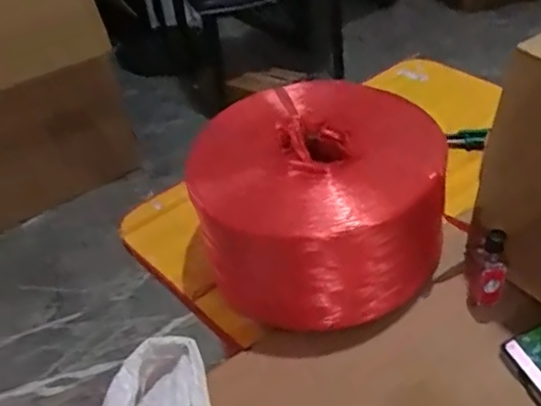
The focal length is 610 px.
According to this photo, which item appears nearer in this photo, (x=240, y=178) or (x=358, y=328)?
(x=358, y=328)

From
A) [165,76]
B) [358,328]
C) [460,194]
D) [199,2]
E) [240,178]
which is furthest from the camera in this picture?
[165,76]

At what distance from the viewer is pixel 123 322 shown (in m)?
1.406

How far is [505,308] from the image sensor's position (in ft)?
1.959

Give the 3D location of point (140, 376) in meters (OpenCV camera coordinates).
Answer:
(-0.124, 0.167, 0.595)

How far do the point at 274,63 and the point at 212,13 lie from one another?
15.42 inches

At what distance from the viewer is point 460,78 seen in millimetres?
969

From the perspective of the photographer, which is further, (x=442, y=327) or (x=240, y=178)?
(x=240, y=178)

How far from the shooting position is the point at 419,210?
54.4 cm

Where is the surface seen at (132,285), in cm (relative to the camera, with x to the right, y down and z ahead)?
(-33.2, 20.0, 150.2)

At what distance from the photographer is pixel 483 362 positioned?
1.729ft

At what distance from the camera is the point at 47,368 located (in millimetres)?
1427

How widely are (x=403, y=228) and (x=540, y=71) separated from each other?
17.7 cm

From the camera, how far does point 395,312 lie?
1.949 ft

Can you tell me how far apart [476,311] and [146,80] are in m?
1.656

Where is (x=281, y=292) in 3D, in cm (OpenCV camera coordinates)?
(1.0, 8.2, 55.4)

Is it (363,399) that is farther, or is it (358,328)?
(358,328)

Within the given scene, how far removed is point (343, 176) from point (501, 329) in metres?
0.216

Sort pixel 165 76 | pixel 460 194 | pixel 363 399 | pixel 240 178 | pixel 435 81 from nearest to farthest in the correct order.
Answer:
pixel 363 399
pixel 240 178
pixel 460 194
pixel 435 81
pixel 165 76

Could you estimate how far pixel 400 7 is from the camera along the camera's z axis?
2.561 metres

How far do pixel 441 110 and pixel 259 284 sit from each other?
547mm

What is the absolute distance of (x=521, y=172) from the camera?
22.36 inches

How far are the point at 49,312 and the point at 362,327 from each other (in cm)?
125.5
